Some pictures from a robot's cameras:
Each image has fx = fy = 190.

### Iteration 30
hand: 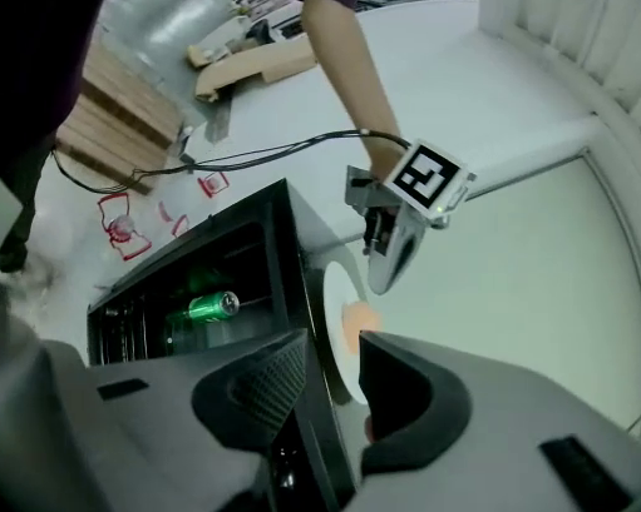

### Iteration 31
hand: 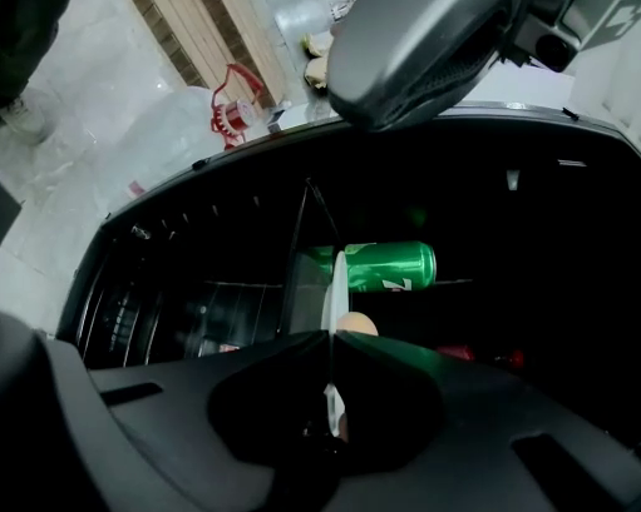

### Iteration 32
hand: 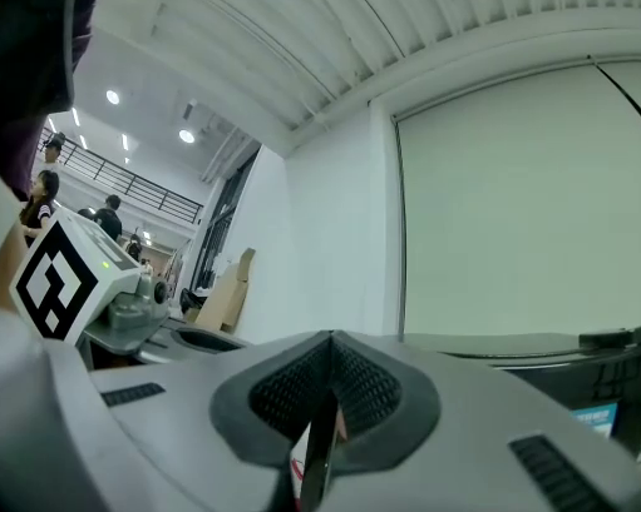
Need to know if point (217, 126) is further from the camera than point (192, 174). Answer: No
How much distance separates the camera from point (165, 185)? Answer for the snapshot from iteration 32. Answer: About 424.0 cm
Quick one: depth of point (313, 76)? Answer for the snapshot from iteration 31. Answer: About 121.3 cm
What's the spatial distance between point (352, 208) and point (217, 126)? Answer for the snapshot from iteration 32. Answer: About 461.6 cm
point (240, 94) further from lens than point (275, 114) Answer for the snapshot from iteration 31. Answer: No
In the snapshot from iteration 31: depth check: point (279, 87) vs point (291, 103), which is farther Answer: Point (291, 103)
